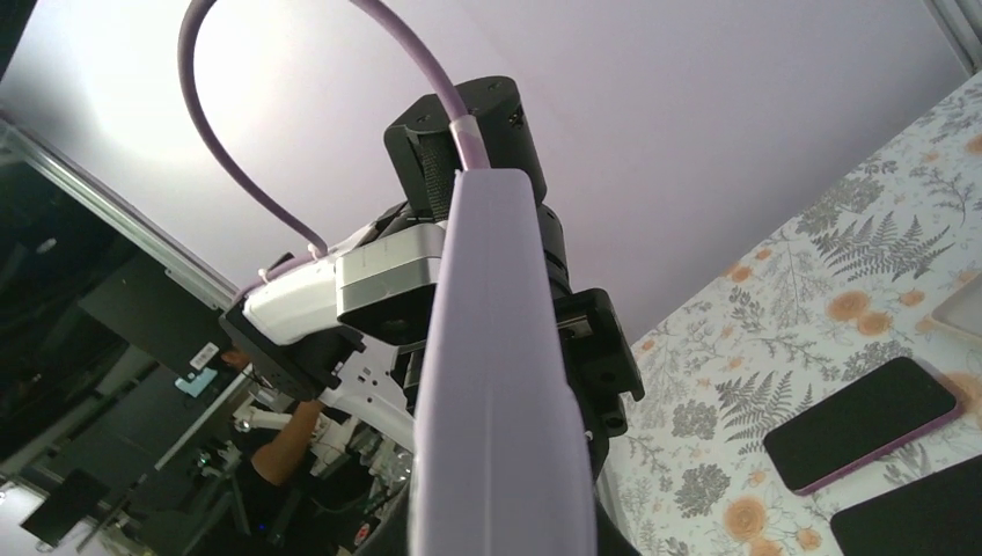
How about the black phone seen at [894, 404], does it exceed 5 cm across? Return a boolean. True
Length of the straight line joining the lavender phone case seen at [932, 425] and the black phone seen at [894, 404], in centimeters? In the real scene, the lavender phone case seen at [932, 425] and the black phone seen at [894, 404] are separated by 3.0 cm, point to point.
